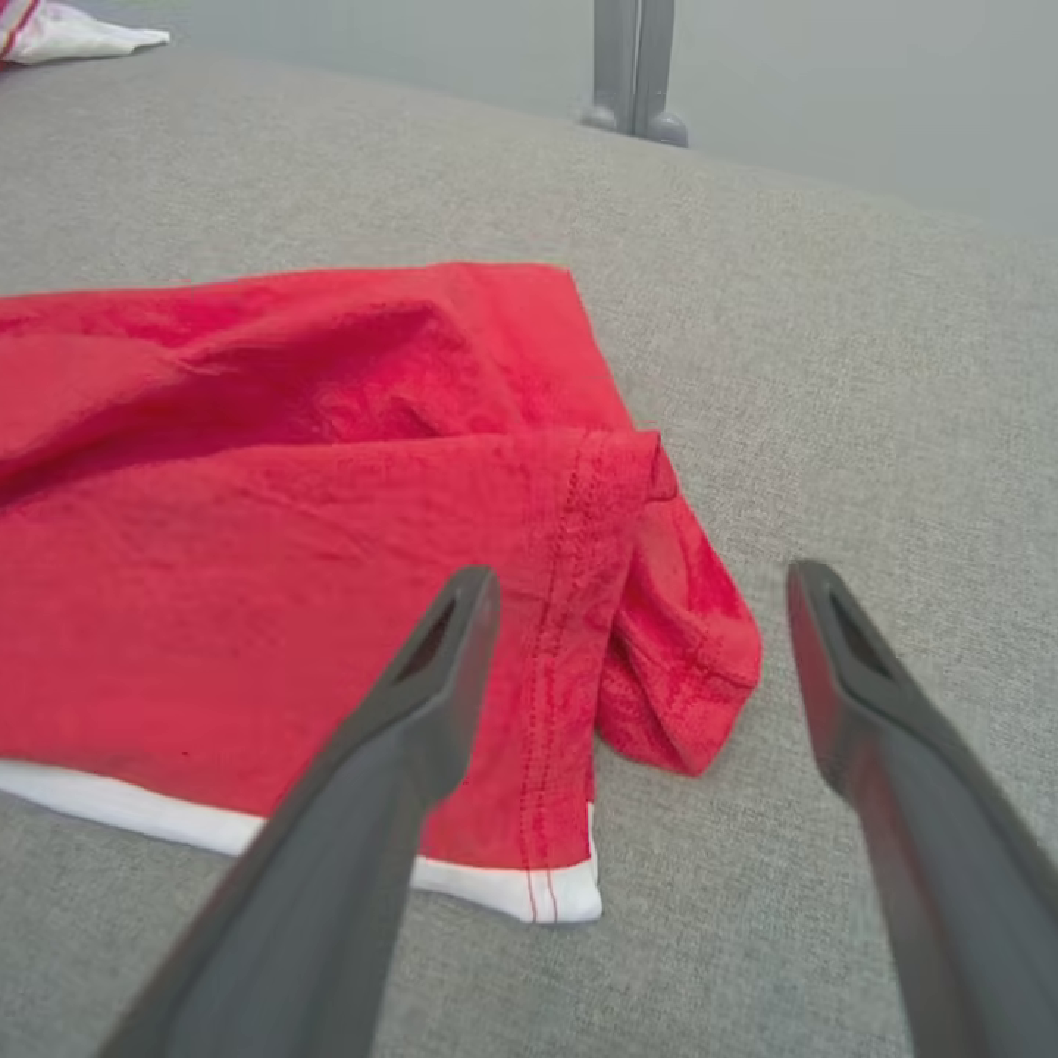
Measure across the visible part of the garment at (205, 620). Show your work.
Physical size ≈ 16.9 cm
Endpoints: (157, 833), (285, 276)
Size in the image = √((285 − 157)² + (833 − 276)²) = 572 px
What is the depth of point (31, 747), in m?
0.185
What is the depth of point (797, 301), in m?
0.322
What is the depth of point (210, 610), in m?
0.192
